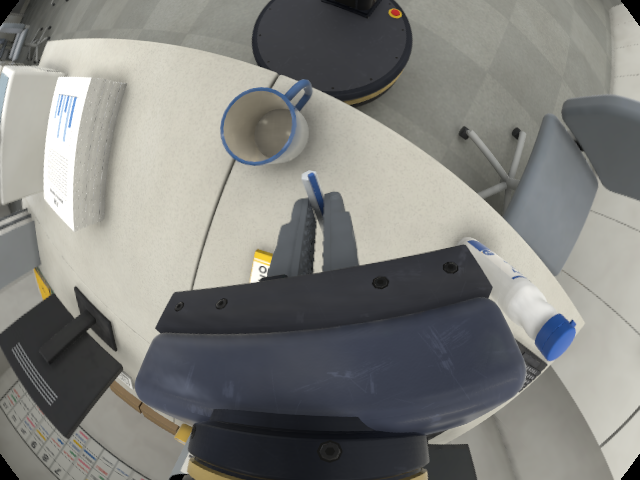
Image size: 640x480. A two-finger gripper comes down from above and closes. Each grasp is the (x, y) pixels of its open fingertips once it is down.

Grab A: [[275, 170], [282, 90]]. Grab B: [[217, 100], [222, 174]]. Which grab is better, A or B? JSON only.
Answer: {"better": "A", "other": "misses"}

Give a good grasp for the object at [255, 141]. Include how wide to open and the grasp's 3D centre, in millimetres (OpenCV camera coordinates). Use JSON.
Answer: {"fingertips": [[282, 101], [285, 166]], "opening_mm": 90, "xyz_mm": [-48, -139, 280]}

